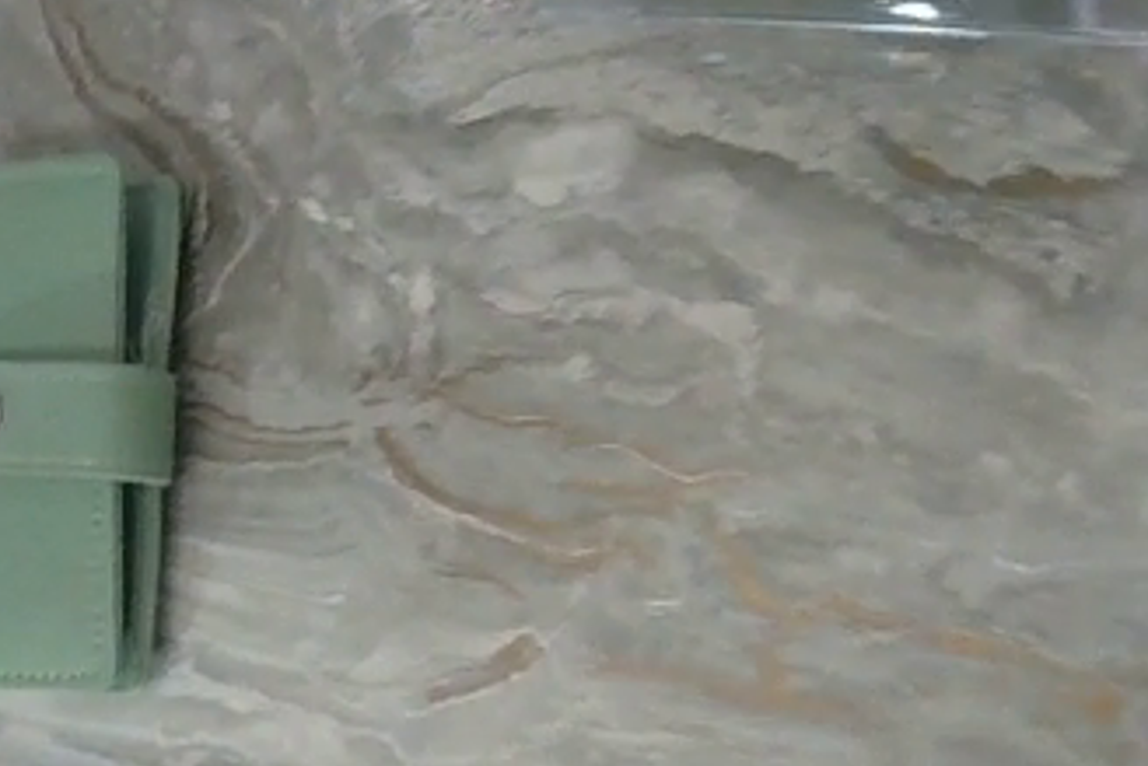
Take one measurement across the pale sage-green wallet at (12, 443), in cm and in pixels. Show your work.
Actual size ≈ 10.3 cm
Edges: (6, 683), (21, 166)
Apparent size = √((21 − 6)² + (683 − 166)²) = 517 px
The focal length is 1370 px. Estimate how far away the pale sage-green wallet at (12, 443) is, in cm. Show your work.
Distance = focal length × actual size ÷ apparent size = 1370 × 10.3 ÷ 517 = 27.3 cm
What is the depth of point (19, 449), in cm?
26.0
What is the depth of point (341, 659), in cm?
25.5
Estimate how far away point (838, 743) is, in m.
0.217
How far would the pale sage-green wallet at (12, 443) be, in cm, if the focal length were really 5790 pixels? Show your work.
Distance = focal length × actual size ÷ apparent size = 5790 × 10.3 ÷ 517 = 115.4 cm
